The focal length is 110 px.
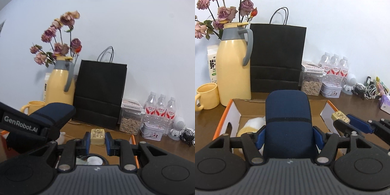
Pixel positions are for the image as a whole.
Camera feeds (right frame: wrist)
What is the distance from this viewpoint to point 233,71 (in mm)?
336

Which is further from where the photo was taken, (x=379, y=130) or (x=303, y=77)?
(x=303, y=77)

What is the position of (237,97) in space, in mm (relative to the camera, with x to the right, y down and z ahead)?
(-204, 1, 386)

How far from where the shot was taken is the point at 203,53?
1.573ft

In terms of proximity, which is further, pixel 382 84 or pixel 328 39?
pixel 382 84

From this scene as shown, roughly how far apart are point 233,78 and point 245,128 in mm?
201

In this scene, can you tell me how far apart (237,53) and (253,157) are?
0.355 m

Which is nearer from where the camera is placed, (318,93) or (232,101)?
(232,101)

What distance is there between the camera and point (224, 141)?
0.248ft

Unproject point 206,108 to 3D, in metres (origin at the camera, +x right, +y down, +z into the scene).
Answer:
(-0.335, 0.042, 0.344)

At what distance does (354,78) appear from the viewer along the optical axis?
629 mm

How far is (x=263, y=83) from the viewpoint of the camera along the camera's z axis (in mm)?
518

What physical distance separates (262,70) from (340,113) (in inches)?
16.09

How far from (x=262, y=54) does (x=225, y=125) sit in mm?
353

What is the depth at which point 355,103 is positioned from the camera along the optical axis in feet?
1.856

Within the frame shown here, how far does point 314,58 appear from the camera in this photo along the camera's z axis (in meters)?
0.610

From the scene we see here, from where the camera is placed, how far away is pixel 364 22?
508 mm
